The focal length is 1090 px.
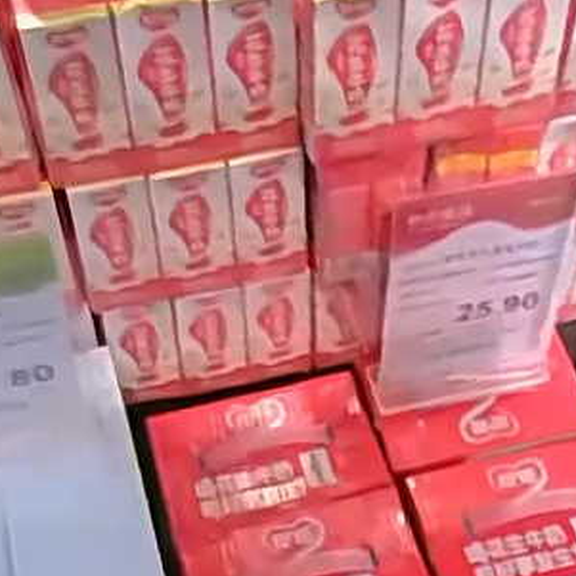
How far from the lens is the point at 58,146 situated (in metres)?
0.700

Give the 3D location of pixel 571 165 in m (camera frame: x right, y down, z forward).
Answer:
(0.208, -0.090, 0.806)

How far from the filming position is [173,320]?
86.1 centimetres

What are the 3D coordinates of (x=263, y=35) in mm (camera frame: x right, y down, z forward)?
(-15, -155, 672)

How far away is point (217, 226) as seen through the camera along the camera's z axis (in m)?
0.786

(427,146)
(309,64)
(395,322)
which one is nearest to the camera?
(309,64)

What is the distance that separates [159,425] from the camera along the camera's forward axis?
0.897m

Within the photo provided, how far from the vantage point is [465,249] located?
2.679 ft

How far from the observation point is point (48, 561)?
2.497 feet

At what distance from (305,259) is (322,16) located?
0.227 m

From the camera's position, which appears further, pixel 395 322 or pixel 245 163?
pixel 395 322

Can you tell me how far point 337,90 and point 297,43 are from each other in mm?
43

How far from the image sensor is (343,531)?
864 mm

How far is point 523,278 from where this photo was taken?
2.821 feet

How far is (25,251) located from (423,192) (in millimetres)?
295

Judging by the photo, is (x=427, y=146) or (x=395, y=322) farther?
(x=395, y=322)

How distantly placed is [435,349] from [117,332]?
0.840 feet

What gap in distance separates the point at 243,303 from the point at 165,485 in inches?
6.33

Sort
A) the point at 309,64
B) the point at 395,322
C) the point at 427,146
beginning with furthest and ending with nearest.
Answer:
the point at 395,322
the point at 427,146
the point at 309,64

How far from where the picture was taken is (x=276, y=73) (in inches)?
27.28

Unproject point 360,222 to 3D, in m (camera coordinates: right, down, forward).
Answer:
(0.053, -0.048, 0.802)

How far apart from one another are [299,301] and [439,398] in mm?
149
